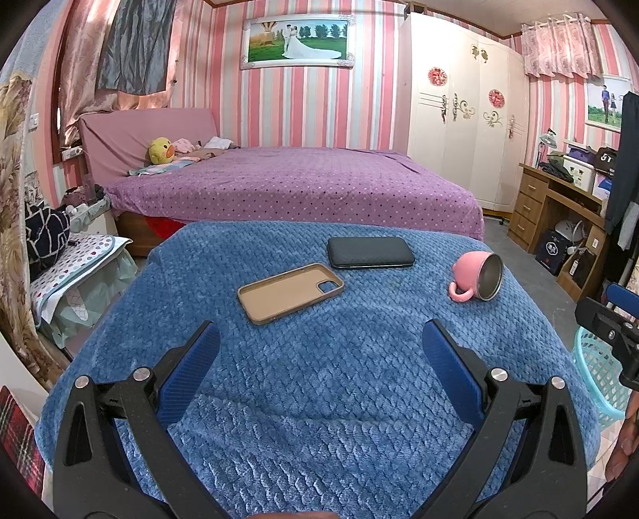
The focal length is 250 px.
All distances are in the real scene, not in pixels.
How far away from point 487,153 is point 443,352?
2.903 meters

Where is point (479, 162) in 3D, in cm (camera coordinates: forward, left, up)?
(211.5, -172.9, 103.5)

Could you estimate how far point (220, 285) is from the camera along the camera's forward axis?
0.360m

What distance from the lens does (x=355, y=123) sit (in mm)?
2576

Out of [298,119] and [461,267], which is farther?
[298,119]

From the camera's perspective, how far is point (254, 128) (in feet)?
8.658

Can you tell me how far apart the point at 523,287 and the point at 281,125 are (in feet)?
9.520

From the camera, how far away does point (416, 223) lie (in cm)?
105.9

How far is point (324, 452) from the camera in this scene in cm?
16.6

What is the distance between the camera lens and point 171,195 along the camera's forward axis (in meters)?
1.049

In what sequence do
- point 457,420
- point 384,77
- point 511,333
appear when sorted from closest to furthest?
point 457,420
point 511,333
point 384,77

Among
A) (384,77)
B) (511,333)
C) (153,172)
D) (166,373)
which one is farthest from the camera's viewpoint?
(384,77)

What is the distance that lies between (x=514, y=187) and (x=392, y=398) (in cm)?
314.3

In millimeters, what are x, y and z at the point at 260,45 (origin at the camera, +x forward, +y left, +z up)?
(2057, 708, 2556)

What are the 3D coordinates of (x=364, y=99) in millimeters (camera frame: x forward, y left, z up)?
(2419, -522, 1863)

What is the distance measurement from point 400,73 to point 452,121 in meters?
0.858

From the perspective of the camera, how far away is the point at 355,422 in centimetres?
19.3

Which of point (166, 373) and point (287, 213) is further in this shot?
point (287, 213)

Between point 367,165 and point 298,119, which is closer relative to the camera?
point 367,165

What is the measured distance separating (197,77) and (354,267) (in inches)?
122.50

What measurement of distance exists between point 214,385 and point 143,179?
1.453m

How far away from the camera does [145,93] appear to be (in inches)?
48.35

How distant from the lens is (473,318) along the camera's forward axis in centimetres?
31.1
